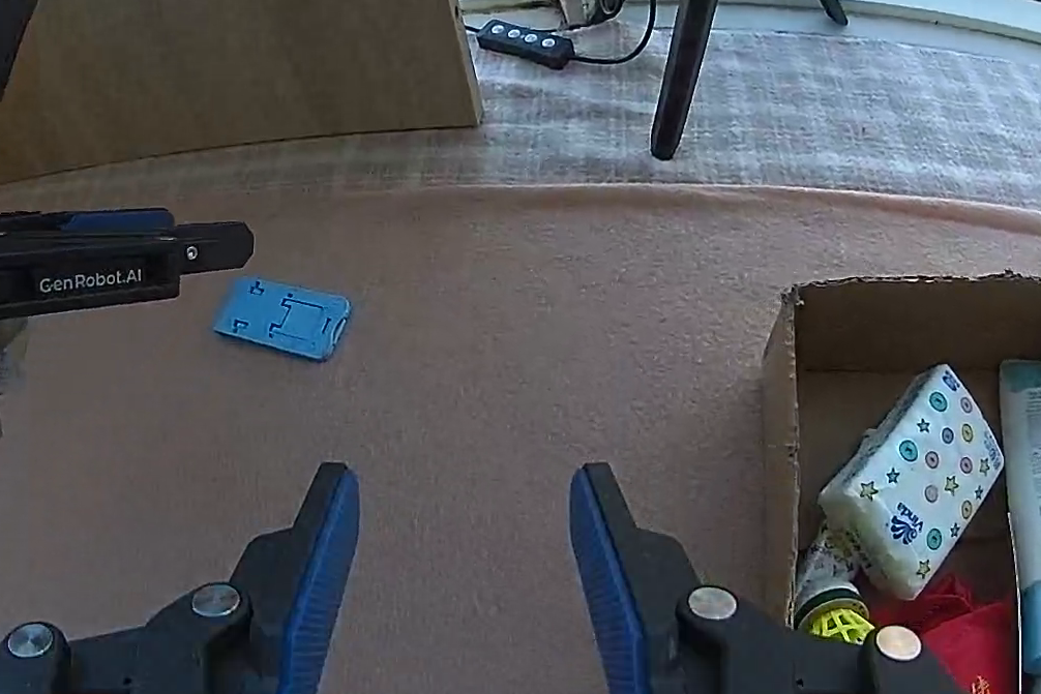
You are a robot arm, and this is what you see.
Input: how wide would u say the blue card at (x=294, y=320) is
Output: 36 mm
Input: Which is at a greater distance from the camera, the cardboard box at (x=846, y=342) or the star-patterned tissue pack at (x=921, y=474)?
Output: the cardboard box
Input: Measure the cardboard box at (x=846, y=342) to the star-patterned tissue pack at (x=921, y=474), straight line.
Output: 68 mm
